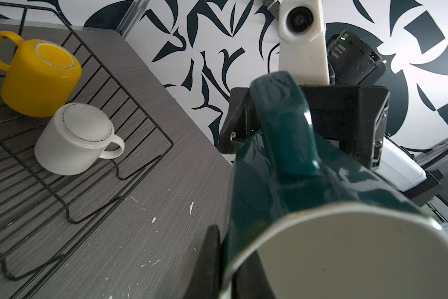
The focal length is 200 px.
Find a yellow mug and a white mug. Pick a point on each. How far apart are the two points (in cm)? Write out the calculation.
Yellow mug: at (44, 70), depth ≈ 30.1 cm
White mug: at (76, 136), depth ≈ 29.1 cm
Difference across the image ≈ 10.8 cm
Depth difference = 30.1 - 29.1 = 1.0 cm
Total distance = √(difference across the image² + depth difference²) = √(10.8² + 1.0²) = 10.8 cm
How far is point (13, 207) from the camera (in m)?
0.274
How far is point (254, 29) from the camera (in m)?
0.670
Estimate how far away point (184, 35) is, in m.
0.735
